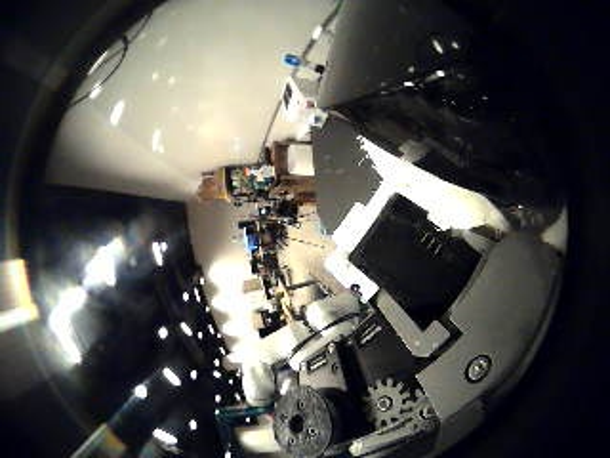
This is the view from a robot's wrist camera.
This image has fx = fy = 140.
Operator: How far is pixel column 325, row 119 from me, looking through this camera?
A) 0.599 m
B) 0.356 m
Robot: A
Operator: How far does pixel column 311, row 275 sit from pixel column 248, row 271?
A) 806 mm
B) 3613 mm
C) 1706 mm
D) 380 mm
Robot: B
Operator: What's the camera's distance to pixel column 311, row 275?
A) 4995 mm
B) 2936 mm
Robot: B
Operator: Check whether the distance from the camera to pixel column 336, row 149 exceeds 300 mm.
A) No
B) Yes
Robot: B
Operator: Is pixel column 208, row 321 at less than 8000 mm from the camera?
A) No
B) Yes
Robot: B
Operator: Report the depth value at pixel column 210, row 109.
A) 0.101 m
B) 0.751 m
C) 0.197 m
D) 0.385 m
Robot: B
